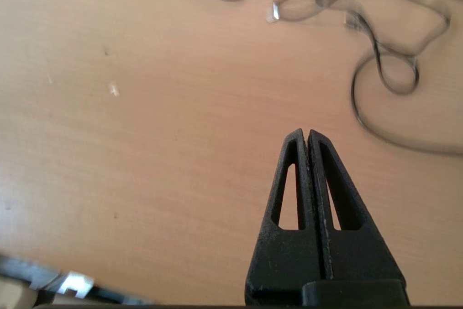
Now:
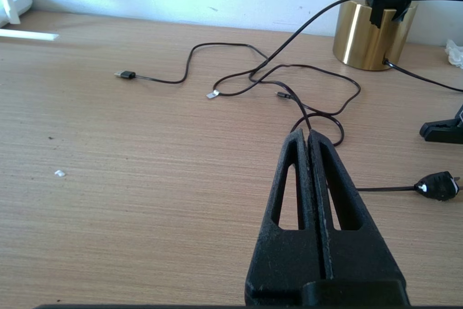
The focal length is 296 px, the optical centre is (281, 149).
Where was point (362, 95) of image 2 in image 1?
[450, 33]
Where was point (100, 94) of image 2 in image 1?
[153, 9]
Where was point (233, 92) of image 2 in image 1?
[296, 17]
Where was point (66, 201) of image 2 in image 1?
[122, 124]
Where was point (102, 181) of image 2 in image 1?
[155, 106]
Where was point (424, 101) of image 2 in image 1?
out of view
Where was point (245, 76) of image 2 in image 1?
out of view
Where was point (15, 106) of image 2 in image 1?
[73, 16]
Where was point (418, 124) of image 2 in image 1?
out of view
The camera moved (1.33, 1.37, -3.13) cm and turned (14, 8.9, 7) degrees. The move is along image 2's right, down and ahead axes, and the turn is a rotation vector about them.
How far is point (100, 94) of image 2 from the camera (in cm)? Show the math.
In image 1: (153, 9)
Lens distortion: small
Corrected for the turn = (153, 9) rotated by (-14, -8.9, -7) degrees = (94, 101)
Disparity in y = 101 - 94 = 7 px, too small to triangulate
Depth by eye: about 42.2 cm
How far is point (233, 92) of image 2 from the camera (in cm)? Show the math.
In image 1: (296, 17)
Lens distortion: small
Corrected for the turn = (296, 17) rotated by (-14, -8.9, -7) degrees = (239, 98)
Disparity in x = 239 - 233 = 6 px, too small to triangulate
Depth by eye: about 44.4 cm
